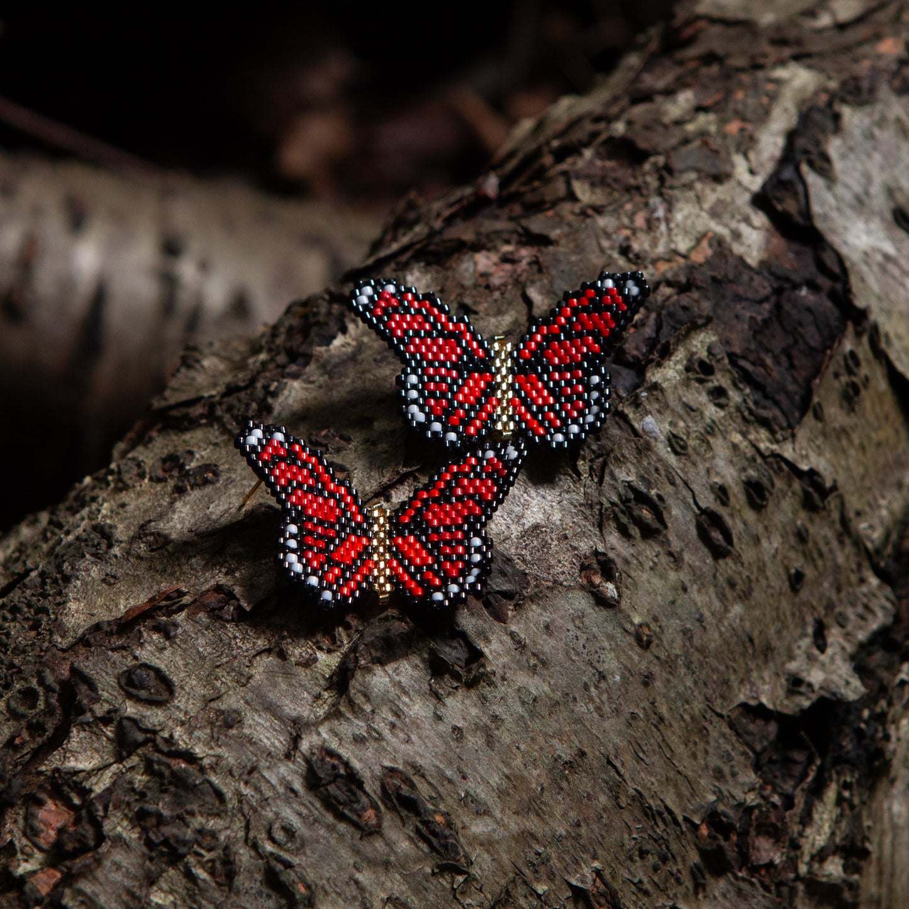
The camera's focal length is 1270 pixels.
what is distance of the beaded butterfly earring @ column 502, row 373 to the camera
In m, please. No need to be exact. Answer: ~0.19 metres
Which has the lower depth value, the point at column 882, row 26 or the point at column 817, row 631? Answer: the point at column 817, row 631
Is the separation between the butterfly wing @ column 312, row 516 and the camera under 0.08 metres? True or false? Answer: false
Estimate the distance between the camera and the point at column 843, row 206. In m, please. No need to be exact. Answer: ~0.21 metres
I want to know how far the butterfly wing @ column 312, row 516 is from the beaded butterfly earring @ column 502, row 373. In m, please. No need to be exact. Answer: ~0.04 metres
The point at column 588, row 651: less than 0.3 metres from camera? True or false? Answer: true
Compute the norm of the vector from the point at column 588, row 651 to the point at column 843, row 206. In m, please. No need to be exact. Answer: ~0.09 metres
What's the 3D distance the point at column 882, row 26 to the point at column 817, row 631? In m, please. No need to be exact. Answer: ~0.12 metres
